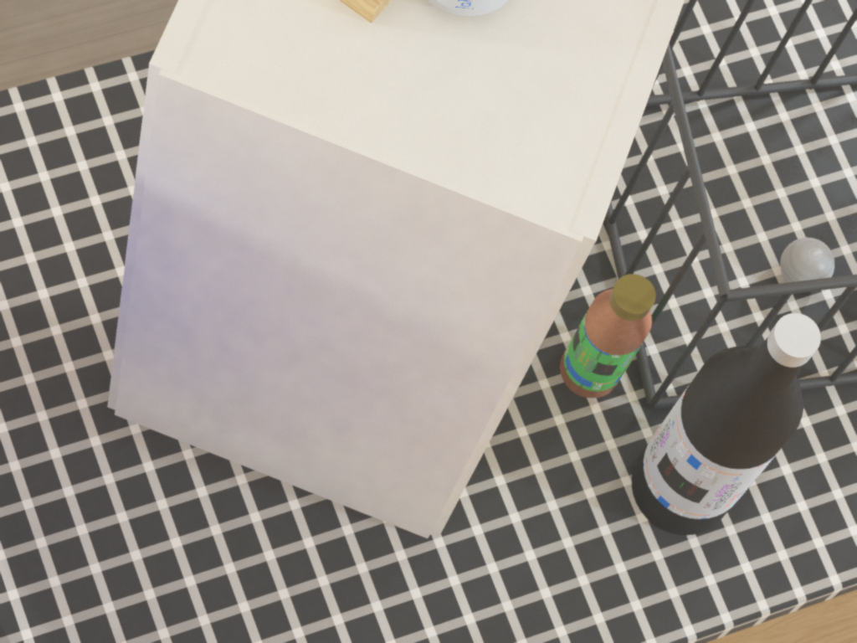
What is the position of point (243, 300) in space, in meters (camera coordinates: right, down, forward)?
(-0.115, -0.013, 1.611)

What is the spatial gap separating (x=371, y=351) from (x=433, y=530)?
0.287 m

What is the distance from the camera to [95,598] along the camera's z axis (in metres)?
1.819

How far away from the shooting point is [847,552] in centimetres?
192.0

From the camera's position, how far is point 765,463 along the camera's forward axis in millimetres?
1774

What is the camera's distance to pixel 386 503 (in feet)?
6.037

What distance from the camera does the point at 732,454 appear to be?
1.743 metres

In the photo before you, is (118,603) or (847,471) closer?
(118,603)

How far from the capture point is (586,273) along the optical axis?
1973mm

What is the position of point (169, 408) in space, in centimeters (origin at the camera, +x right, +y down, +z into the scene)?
(-18.1, 6.1, 182.2)

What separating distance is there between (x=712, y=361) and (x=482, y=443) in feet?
0.568

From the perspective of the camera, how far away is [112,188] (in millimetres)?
1938

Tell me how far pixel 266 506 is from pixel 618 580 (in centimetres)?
26.0

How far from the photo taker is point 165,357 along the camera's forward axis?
1740 mm

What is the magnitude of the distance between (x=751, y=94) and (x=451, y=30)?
2.194 feet

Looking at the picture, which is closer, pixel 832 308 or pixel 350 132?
pixel 350 132
